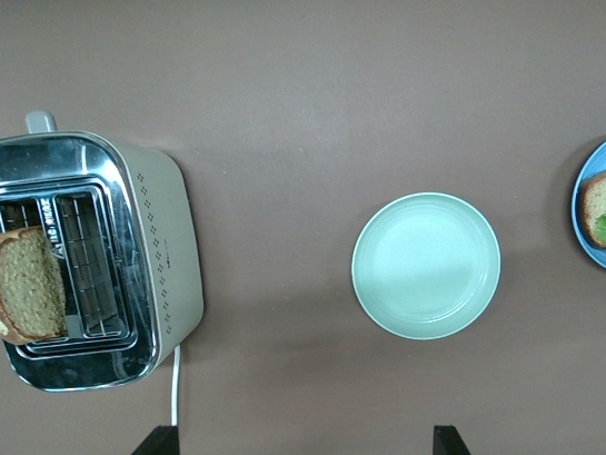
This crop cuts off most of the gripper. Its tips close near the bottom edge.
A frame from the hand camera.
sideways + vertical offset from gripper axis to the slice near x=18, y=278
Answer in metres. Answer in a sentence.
The alignment correction needed for the slice near x=18, y=278 in gripper coordinates is 0.275 metres to the left and 0.037 metres up.

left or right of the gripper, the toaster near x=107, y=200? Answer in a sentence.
To center on the toaster near x=107, y=200, the arm must translate left.

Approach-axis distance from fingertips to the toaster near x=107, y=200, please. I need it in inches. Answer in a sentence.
The approach depth from the fingertips to the toaster near x=107, y=200 is about 9.5 inches.

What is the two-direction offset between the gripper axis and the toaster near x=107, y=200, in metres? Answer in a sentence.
Aligning the claw with the toaster near x=107, y=200 in the gripper's own frame takes 0.201 metres to the left and 0.107 metres up.

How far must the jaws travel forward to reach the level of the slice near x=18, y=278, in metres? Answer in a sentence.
Ignoring sideways offset, the slice near x=18, y=278 is ahead of the fingertips along the approach axis by 0.223 metres.

